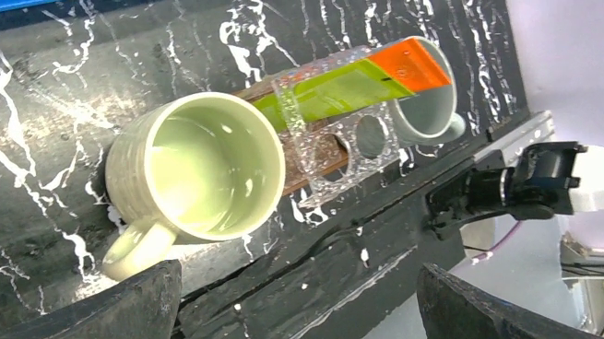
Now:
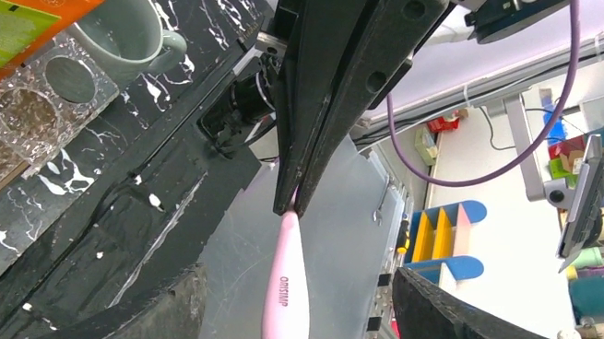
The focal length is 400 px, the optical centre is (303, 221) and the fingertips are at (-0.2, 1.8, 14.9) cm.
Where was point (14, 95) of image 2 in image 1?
[328, 138]
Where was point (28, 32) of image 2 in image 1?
[377, 97]
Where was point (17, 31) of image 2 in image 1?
[371, 95]
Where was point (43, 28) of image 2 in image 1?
[392, 97]
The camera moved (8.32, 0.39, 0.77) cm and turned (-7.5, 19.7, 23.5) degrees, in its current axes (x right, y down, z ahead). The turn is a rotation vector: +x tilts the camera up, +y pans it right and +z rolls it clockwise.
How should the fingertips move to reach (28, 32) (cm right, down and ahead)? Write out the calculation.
In image 1: (377, 97)
Lens distortion: small
Without the rotation = (377, 97) rotated by (7.5, -19.7, -23.5) degrees = (171, 43)
Disparity in x = 171 - 28 = 143 px
Pixels from centre = 171 - 303 = -132 px
Depth = (focal length · move right - pixels from centre · move ahead) / disparity = (400 · 8.32 - (-132) · 0.77) / 143 = (3328 - (-101.64)) / 143 = 3429.64 / 143 = 24.0 cm
Right of the camera ≈ -16.8 cm
Down from the camera ≈ -11.5 cm
From the fingertips = (right, down, depth) - fingertips = (-16.8, -11.5, 24.0) - (-0.2, 1.8, 14.9) = (-16.6, -13.3, 9.1) cm
Between the fingers? no
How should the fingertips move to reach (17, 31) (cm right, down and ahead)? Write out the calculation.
In image 1: (371, 95)
Lens distortion: small
Without the rotation = (371, 95) rotated by (7.5, -19.7, -23.5) degrees = (163, 43)
Disparity in x = 163 - 17 = 146 px
Pixels from centre = 163 - 303 = -140 px
Depth = (focal length · move right - pixels from centre · move ahead) / disparity = (400 · 8.32 - (-140) · 0.77) / 146 = (3328 - (-107.8)) / 146 = 3435.8 / 146 = 23.5 cm
Right of the camera ≈ -17.0 cm
Down from the camera ≈ -11.4 cm
From the fingertips = (right, down, depth) - fingertips = (-17.0, -11.4, 23.5) - (-0.2, 1.8, 14.9) = (-16.8, -13.2, 8.6) cm
Between the fingers? no
